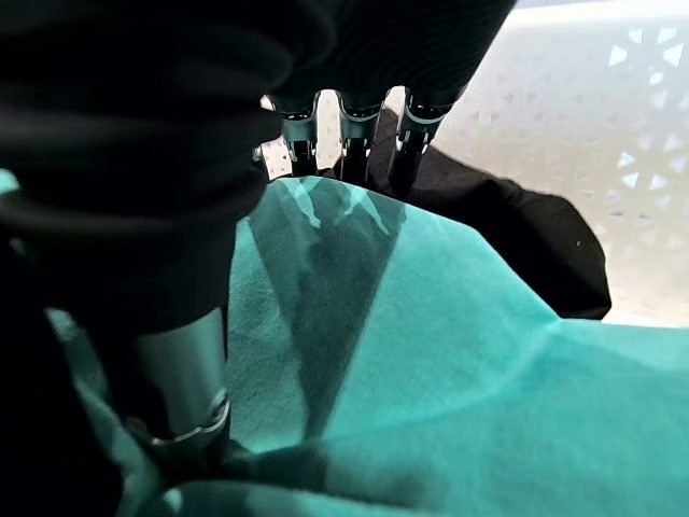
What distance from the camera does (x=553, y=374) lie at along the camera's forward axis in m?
0.095

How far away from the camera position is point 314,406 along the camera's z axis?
0.092m

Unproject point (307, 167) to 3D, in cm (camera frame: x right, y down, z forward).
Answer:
(-0.9, -4.8, 15.1)

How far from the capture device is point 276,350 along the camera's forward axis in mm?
99

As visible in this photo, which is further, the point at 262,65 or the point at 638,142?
the point at 638,142

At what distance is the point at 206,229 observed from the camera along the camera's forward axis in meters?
0.061

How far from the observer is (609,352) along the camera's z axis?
0.096 metres

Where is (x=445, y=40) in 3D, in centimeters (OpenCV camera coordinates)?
(2.6, -5.1, 7.5)

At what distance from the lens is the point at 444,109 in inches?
4.23

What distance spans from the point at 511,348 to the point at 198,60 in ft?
0.341

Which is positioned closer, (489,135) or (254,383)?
(254,383)

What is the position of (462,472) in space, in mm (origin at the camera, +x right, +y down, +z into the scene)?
(33, 49, 84)

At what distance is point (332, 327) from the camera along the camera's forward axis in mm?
102

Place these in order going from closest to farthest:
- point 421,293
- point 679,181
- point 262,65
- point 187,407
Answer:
point 262,65 < point 187,407 < point 421,293 < point 679,181

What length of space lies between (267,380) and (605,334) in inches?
3.92

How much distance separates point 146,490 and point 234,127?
0.084 metres

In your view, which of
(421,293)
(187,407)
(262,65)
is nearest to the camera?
(262,65)

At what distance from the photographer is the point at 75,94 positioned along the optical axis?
0.143 feet

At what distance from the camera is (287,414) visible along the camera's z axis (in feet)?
0.299

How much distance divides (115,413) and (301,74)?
0.305 feet

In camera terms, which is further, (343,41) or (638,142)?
(638,142)

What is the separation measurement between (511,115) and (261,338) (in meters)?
0.216

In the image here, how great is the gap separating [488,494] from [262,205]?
116 mm
